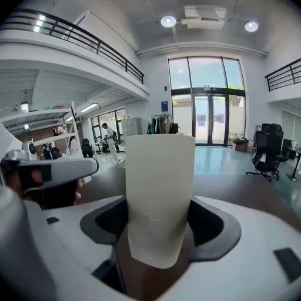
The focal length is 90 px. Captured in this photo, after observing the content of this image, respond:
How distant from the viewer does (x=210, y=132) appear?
3.58m

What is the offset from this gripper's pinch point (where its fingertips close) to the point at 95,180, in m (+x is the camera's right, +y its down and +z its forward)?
(-0.442, 0.183, 0.522)

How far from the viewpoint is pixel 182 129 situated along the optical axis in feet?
13.25

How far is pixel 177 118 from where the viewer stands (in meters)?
3.96

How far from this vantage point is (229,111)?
9.642 feet

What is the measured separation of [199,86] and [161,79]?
175.5 centimetres

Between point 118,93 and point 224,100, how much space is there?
15.348 ft

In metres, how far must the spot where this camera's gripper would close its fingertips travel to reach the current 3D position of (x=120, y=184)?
0.56

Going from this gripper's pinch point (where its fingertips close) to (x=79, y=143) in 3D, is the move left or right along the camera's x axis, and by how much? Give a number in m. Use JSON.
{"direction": "left", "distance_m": 1.331}

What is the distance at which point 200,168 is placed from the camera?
212.8 cm

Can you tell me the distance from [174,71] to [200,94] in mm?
1676

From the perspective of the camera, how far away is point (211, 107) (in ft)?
10.61

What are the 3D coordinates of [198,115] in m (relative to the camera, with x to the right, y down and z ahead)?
(2.197, -1.641, 3.583)

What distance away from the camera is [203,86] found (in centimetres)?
305.9

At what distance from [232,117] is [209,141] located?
1663mm

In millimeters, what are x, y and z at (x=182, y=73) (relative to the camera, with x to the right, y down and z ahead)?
(1400, -3656, 3199)

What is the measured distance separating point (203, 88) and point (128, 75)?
10.477ft

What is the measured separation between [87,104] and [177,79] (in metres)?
4.16

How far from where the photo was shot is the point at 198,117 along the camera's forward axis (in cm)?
360.2

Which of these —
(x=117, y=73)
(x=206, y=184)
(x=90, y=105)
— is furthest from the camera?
(x=90, y=105)

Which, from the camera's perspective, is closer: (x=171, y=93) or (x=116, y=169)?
(x=116, y=169)

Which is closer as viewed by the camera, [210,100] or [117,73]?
[117,73]

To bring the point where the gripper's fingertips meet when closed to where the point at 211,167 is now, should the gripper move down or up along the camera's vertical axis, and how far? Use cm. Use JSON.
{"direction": "down", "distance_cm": 42.2}

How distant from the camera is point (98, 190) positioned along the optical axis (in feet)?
1.71

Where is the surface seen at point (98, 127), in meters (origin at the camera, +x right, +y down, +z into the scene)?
(-3.505, -1.511, 5.443)

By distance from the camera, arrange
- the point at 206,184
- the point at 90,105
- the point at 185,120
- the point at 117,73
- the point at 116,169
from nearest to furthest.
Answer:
the point at 206,184 → the point at 116,169 → the point at 117,73 → the point at 90,105 → the point at 185,120

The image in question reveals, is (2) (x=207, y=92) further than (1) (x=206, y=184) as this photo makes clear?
Yes
